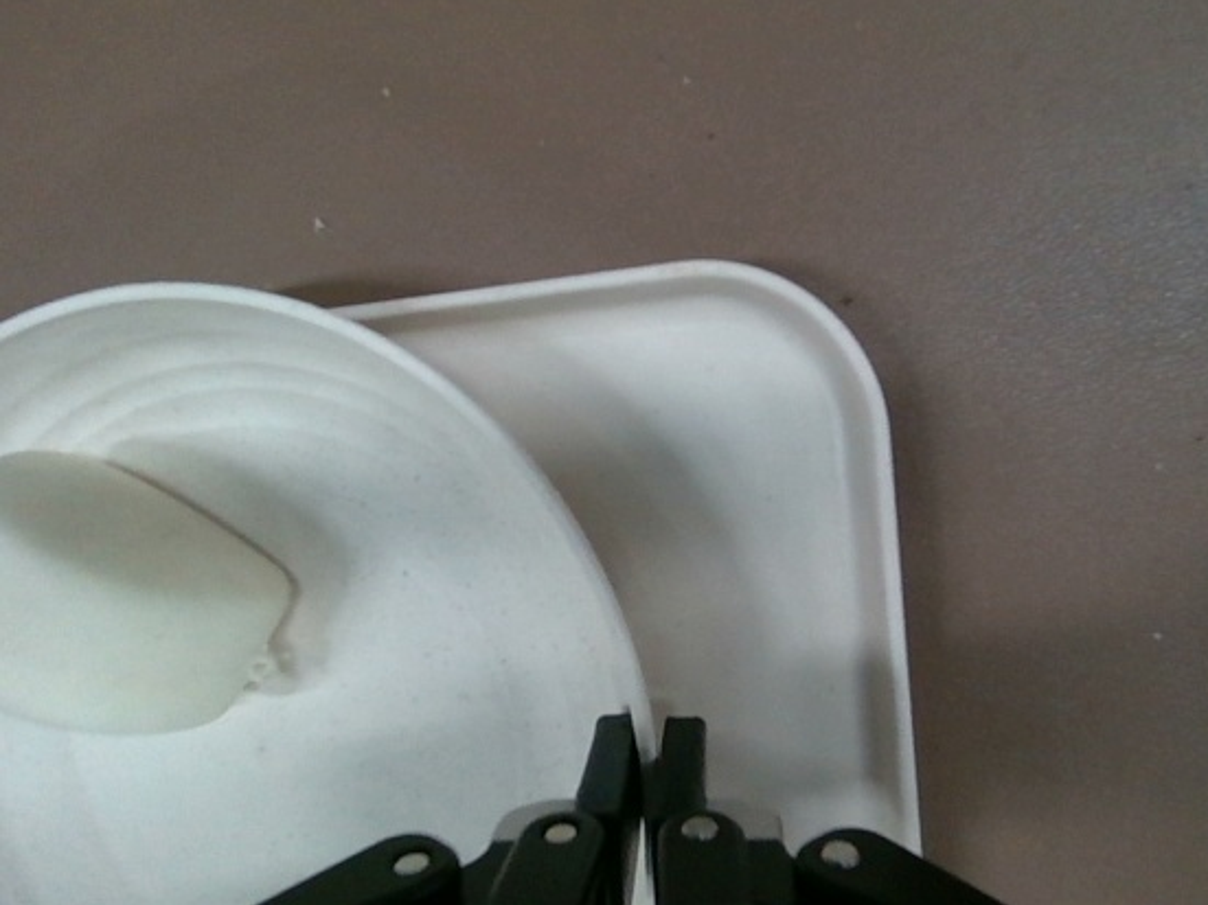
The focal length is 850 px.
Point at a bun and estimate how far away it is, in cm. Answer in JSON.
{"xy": [121, 594], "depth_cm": 14.7}
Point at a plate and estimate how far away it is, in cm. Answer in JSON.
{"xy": [437, 586], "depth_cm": 16.7}
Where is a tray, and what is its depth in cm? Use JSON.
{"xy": [766, 474], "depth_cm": 15.9}
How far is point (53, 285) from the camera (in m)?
0.19
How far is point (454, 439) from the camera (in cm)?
15.9
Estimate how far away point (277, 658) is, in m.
0.17
